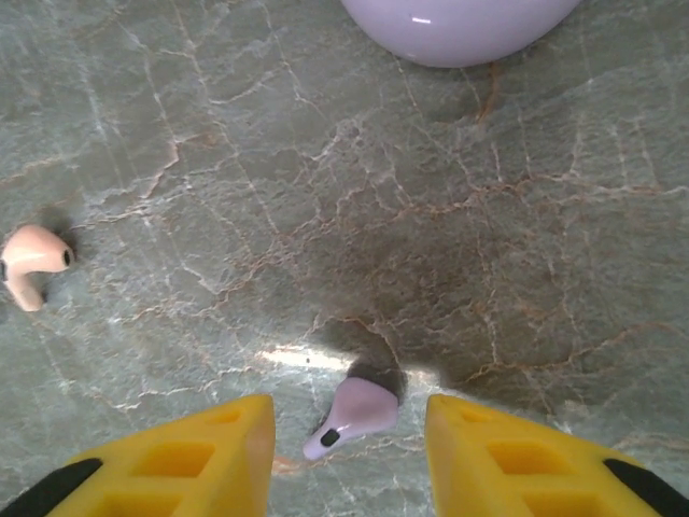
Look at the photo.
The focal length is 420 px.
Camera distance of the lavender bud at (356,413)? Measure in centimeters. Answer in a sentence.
The range from the camera to the lavender bud at (356,413) is 10.2 centimeters.
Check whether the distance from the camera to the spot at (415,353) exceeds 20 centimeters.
no
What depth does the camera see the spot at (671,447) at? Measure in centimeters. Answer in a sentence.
Looking through the camera, the spot at (671,447) is about 9.0 centimeters away.
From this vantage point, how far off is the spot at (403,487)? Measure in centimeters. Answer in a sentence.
The distance from the camera to the spot at (403,487) is 11.4 centimeters.
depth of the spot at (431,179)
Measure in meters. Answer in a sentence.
The distance from the camera to the spot at (431,179) is 0.092 meters.
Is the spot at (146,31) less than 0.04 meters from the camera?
no
